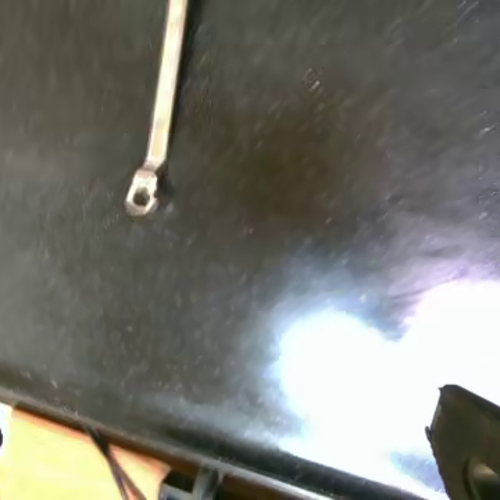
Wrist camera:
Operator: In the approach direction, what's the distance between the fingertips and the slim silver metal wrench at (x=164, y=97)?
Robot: approximately 0.220 m
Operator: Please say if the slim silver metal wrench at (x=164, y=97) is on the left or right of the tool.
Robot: left
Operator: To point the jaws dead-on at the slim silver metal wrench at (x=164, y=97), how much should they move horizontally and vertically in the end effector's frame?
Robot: left by 0.038 m; up by 0.035 m
